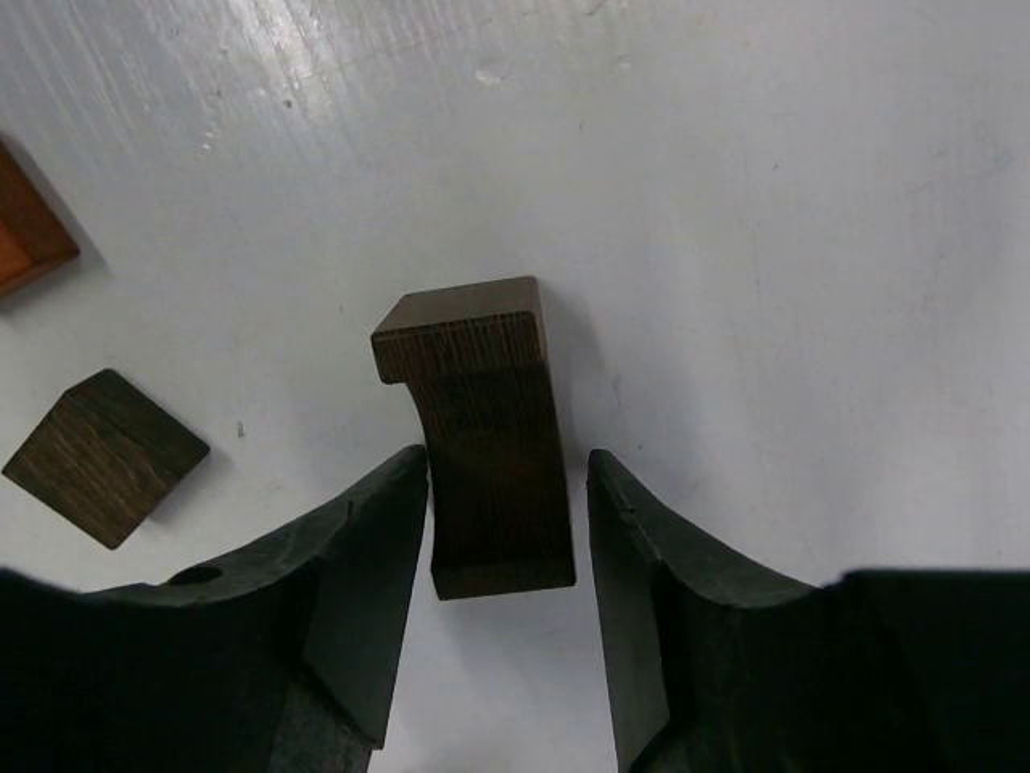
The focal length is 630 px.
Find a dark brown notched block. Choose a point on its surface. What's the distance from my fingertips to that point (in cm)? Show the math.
Where the fingertips would meet: pixel (505, 462), depth ≈ 14.9 cm
Dark brown notched block: pixel (105, 454), depth ≈ 13.8 cm
Ahead = object depth - fingertip depth = 13.8 - 14.9 = -1.1 cm
Right of the fingertips ≈ -8.8 cm
Down from the fingertips ≈ -0.3 cm
Straight-line distance = √(ahead² + right² + down²) = √((-1.1)² + (-8.8)² + (-0.3)²) = 8.9 cm
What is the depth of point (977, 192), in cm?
12.7
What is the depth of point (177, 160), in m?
0.127
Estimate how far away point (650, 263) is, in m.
0.133
